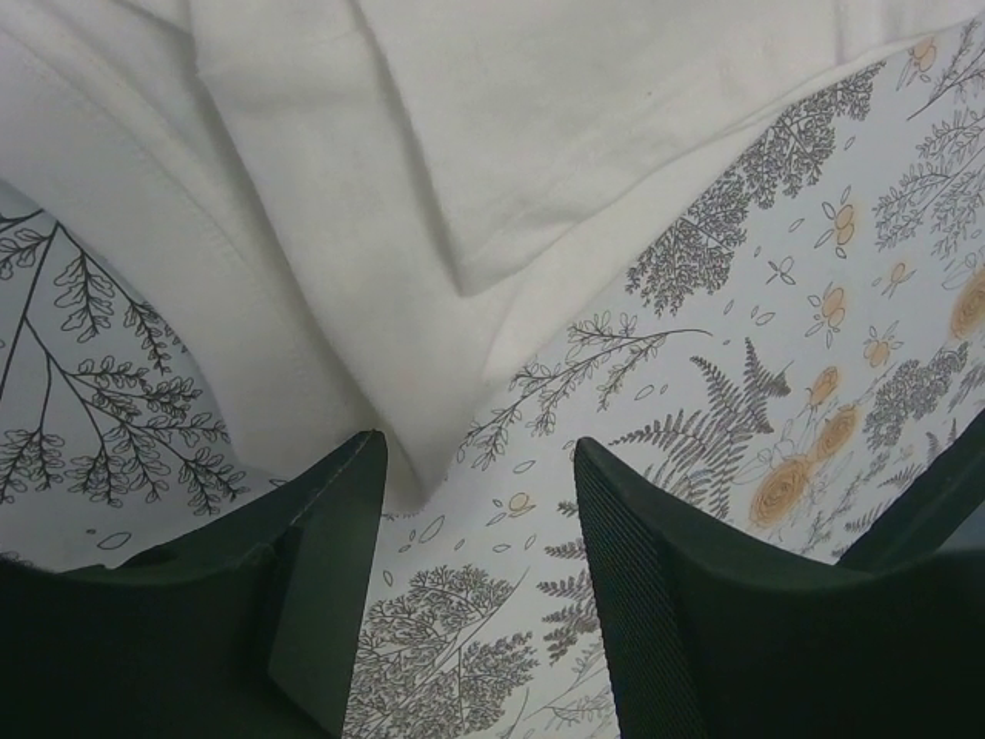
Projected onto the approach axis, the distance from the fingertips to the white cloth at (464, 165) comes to 3 cm.
